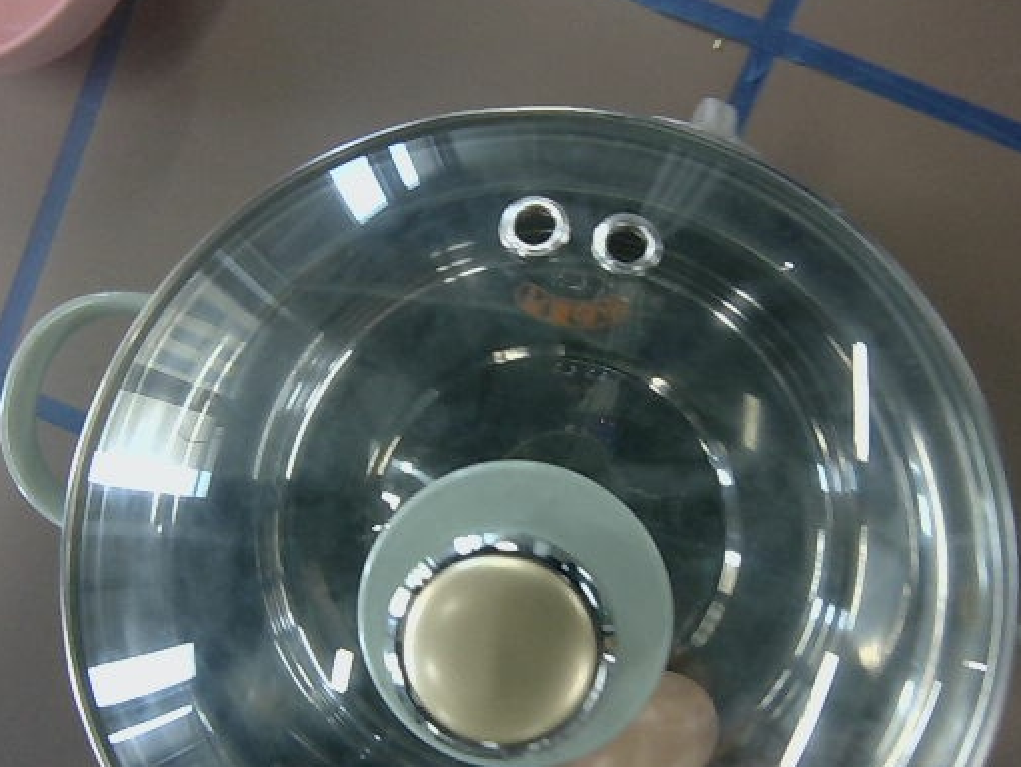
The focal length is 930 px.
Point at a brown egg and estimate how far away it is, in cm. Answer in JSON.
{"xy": [659, 753], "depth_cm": 29.5}
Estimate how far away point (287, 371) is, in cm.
27.4
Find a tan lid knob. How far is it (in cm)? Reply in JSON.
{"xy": [499, 633], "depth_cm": 17.1}
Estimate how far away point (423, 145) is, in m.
0.235
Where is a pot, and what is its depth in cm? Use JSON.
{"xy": [539, 419], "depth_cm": 31.8}
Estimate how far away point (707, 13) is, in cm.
35.2
